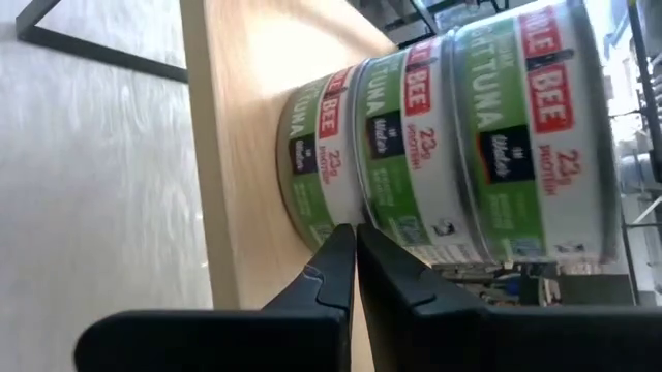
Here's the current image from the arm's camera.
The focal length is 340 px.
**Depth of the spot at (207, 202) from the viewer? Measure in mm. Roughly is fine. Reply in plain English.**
Roughly 101 millimetres.

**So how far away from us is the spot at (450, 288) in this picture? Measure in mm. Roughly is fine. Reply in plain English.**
About 65 millimetres from the camera.

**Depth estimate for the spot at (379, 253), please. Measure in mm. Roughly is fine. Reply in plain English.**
Approximately 82 millimetres.

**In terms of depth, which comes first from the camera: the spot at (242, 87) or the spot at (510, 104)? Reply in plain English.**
The spot at (510, 104) is nearer the lens.

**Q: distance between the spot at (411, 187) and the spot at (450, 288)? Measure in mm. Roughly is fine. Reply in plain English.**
33 millimetres

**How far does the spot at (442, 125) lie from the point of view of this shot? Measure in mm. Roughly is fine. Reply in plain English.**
About 86 millimetres from the camera.

